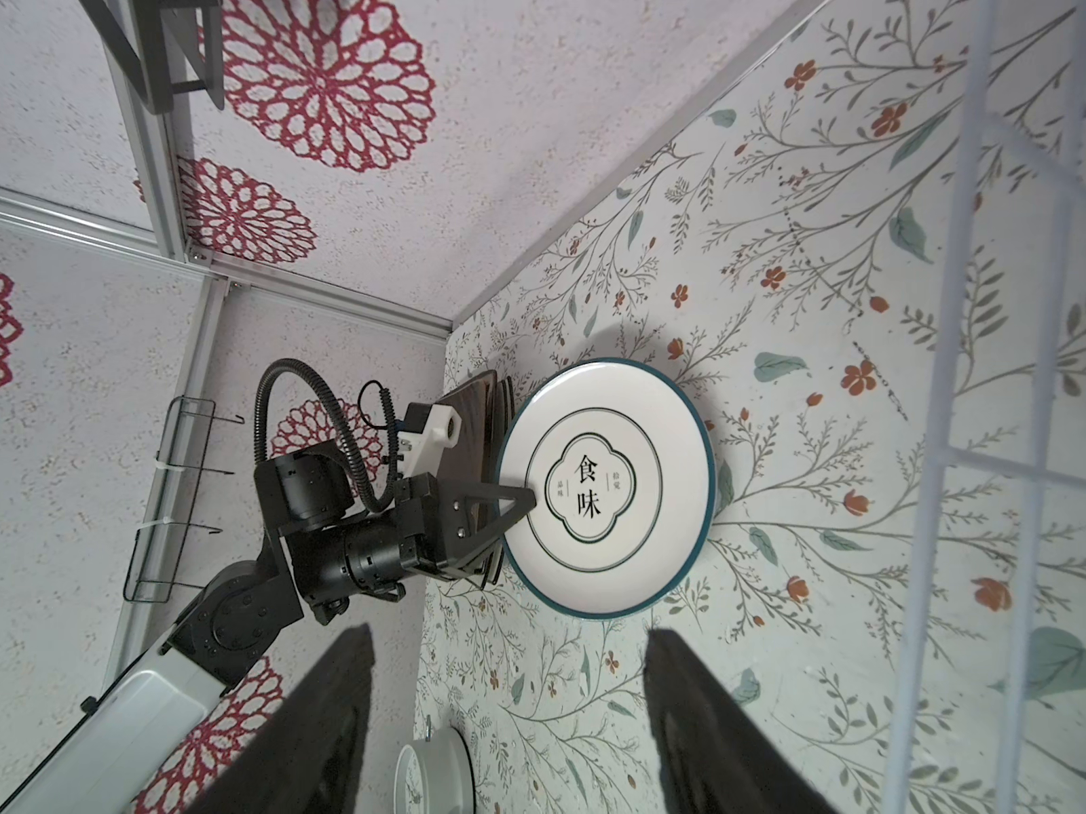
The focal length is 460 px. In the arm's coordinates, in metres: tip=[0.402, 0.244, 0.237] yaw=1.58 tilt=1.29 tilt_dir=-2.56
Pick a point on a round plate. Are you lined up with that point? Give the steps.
Round plate: at (607, 442)
Where the gripper would land if lowered vertically: (971, 645)
Error right in the picture ≈ -0.166 m
Error up in the picture ≈ 0.137 m
Picture right, in the arm's axes = (cos(yaw), sin(yaw)) = (cos(1.58), sin(1.58)) = (-0.009, 1.000)
Picture up, in the arm's axes = (-sin(yaw), cos(yaw)) = (-1.000, -0.009)
Move = error right × picture right + error up × picture up = -0.166 × (-0.009, 1.000) + 0.137 × (-1.000, -0.009) = (-0.136, -0.167) m
Target = tip + move = (0.402, 0.244) + (-0.136, -0.167) = (0.266, 0.077) m
Length of the move = √((-0.136)² + (-0.167)²) = 0.215 m
Lined up (within 0.02 m)? 0.215 ≥ 0.02, so no
